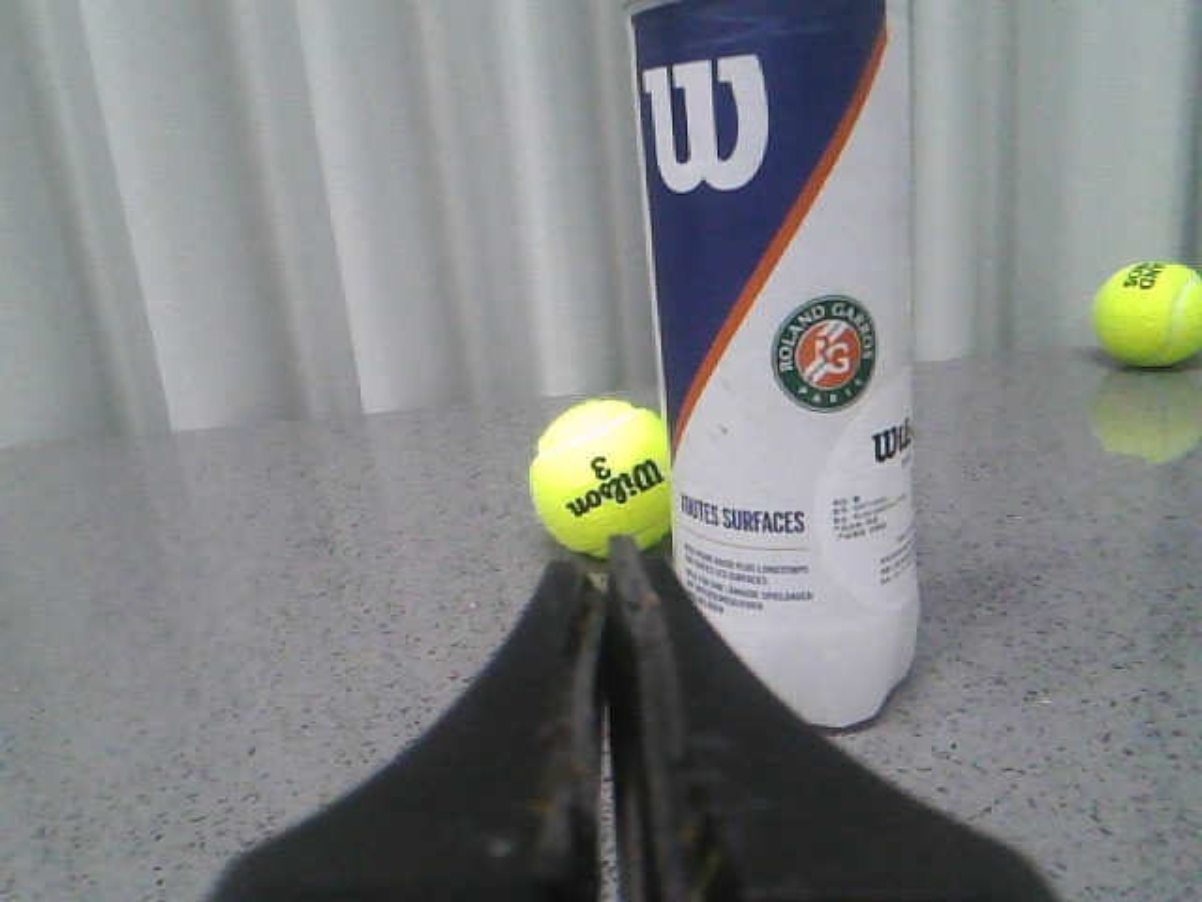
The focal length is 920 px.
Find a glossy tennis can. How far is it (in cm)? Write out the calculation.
Location: (785, 356)
Edge pixels: (659, 364), (909, 360)
Apparent size = √((909 − 659)² + (364 − 360)²) = 250 px
True size ≈ 6.7 cm
Depth = focal length × true size / apparent size = 920 × 6.7 / 250 = 24.7 cm
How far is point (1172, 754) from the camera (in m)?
0.250
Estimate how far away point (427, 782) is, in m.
0.068
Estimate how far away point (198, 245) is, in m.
0.668
